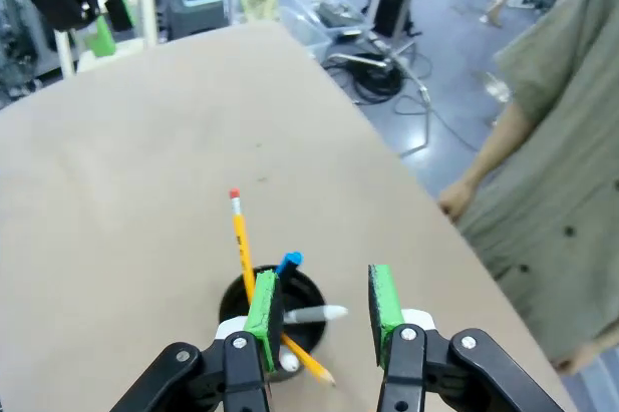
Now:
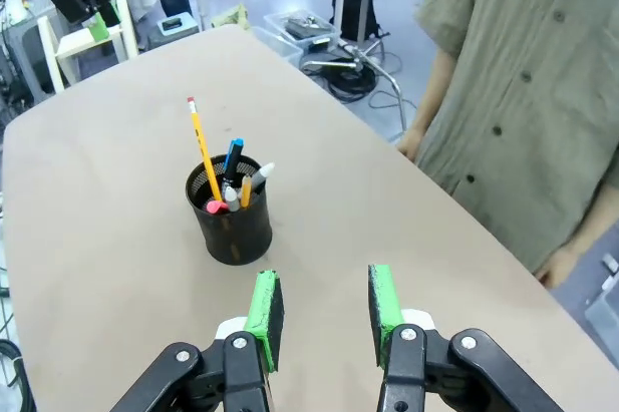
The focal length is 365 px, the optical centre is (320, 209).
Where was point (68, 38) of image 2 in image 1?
hidden
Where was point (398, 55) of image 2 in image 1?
[429, 58]
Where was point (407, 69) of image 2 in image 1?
[436, 75]
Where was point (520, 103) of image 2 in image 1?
[603, 210]
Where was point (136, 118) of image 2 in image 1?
[146, 141]
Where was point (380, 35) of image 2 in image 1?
[412, 34]
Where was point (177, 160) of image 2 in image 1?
[195, 216]
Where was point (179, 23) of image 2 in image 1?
out of view
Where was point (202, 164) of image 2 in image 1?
[239, 277]
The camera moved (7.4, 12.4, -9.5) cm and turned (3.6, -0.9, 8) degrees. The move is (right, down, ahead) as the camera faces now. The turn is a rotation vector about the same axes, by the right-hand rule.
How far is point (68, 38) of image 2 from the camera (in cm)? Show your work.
In image 1: hidden, so can't triangulate
Depth by eye ≈ 120.0 cm
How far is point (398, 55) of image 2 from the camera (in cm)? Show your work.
In image 1: (429, 58)
Lens distortion: too large to triangulate
Depth by eye ≈ 238.8 cm
